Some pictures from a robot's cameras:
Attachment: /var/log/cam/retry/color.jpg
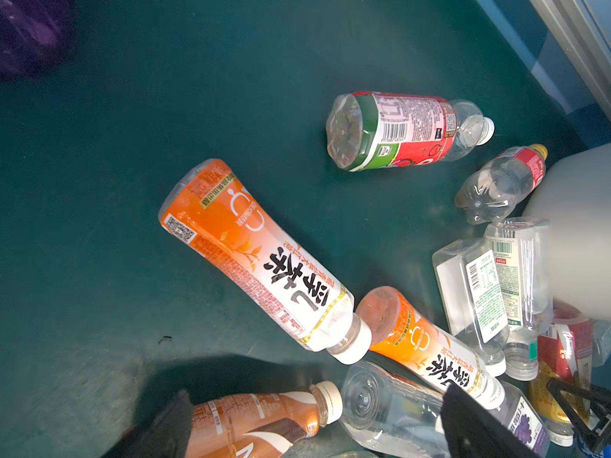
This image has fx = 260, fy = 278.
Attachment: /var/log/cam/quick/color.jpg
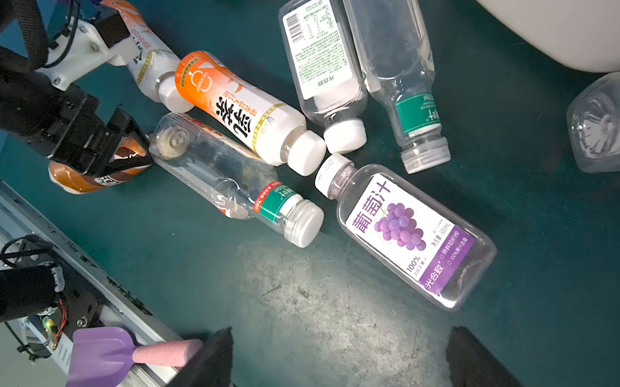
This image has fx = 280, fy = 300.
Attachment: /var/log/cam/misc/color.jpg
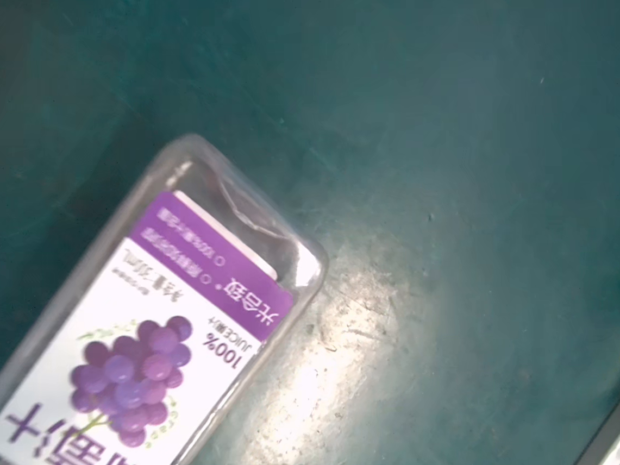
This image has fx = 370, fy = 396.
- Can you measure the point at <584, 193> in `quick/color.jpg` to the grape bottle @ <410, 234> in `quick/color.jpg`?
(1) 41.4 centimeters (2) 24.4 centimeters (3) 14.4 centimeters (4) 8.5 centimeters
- 3
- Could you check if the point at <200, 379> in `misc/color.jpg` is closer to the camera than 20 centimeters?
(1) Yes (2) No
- 1
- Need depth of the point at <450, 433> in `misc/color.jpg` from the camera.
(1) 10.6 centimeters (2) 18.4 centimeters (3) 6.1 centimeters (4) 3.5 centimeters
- 2
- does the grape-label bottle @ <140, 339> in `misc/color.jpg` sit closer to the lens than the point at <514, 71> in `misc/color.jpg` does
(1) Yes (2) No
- 1
